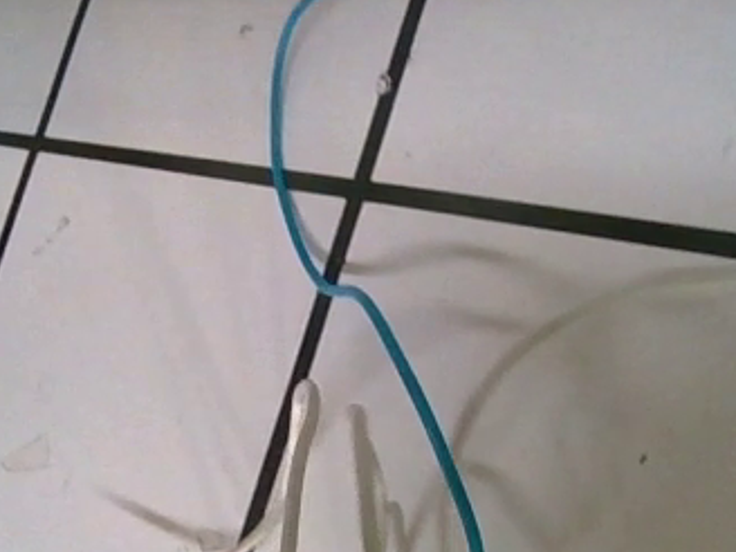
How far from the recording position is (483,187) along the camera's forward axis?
0.499 ft

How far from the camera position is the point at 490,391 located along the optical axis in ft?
0.461

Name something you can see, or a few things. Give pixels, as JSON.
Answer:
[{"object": "cables", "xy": [369, 541]}]

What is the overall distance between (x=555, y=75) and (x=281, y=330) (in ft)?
0.217

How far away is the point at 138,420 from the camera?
0.178 metres

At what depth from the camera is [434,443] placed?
0.464 ft

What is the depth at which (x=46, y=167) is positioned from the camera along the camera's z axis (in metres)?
0.217

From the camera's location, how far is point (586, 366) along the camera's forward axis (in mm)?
134

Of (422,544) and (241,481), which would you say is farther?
(241,481)

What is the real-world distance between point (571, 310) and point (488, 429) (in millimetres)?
23

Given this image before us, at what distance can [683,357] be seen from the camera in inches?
4.99

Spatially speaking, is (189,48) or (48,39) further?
(48,39)

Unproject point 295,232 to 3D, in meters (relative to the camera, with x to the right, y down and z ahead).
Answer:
(-0.014, -0.008, 0.170)

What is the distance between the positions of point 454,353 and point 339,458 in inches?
1.07

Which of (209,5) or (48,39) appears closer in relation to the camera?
(209,5)

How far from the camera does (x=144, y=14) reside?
8.40 inches

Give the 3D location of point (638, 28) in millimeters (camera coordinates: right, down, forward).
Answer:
(43, -40, 146)
